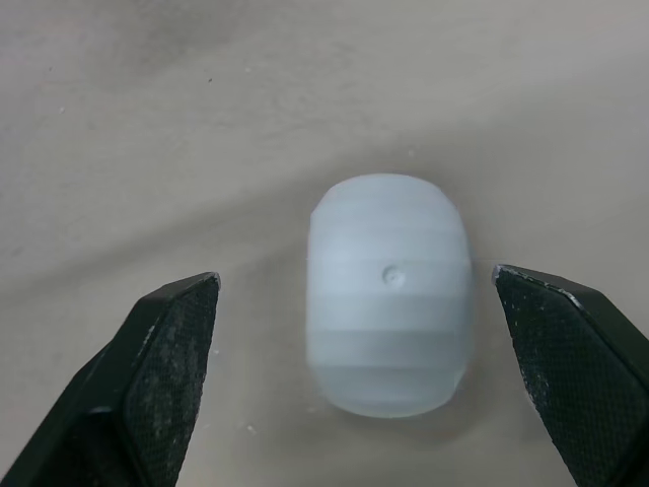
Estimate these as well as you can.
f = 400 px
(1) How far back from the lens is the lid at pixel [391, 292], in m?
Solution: 0.086 metres.
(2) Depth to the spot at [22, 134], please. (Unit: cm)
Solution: 13.3 centimetres.
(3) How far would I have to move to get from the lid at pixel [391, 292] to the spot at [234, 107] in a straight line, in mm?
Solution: 84 millimetres.
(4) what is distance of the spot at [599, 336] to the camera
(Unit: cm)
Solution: 6.4 centimetres.
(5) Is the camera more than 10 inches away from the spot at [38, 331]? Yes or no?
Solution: No.
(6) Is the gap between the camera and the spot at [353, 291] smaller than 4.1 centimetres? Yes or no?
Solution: No.
